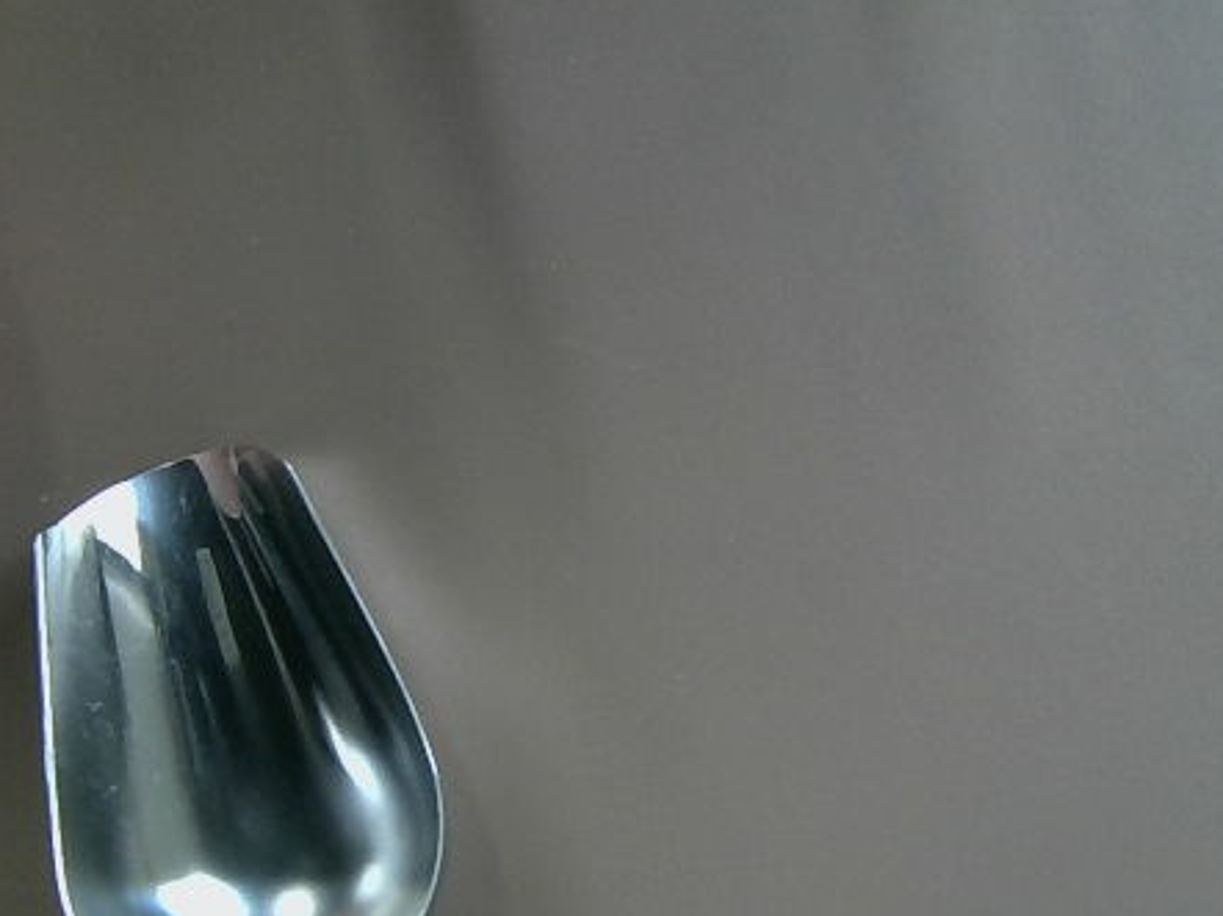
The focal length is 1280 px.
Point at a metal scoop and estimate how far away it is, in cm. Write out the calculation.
Location: (242, 767)
Endpoints: (56, 872), (441, 837)
Span in pixels = sqrt((441 - 56)^2 + (872 - 837)^2) = 387 px
Physical span: about 9.9 cm
Depth = focal length * physical span / span in pixels = 1280 * 9.9 / 387 = 32.7 cm
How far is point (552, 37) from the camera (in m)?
0.346
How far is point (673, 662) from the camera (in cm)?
35.5
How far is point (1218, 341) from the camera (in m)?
0.348
